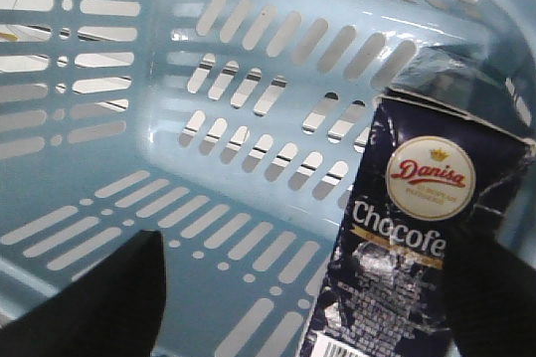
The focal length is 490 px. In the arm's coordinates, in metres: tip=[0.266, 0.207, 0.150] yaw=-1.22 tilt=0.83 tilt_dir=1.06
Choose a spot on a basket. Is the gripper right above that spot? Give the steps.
Basket: pixel (187, 70)
Spot straight below the gripper: (352, 265)
Offset right in the image ≈ -0.182 m
Offset up in the image ≈ 0.131 m
Image right, in the arm's axes = (cos(yaw), sin(yaw)) = (cos(-1.22), sin(-1.22)) = (0.344, -0.939)
Image up, in the arm's axes = (-sin(yaw), cos(yaw)) = (0.939, 0.344)
Move = offset right × image right + offset up × image up = -0.182 × (0.344, -0.939) + 0.131 × (0.939, 0.344) = (0.060, 0.216) m
Goal = tip + move = (0.266, 0.207) + (0.060, 0.216) = (0.326, 0.423) m
Length of the move = √(0.060² + 0.216²) = 0.224 m
Lined up (within 0.02 m)? 0.224 ≥ 0.02, so no
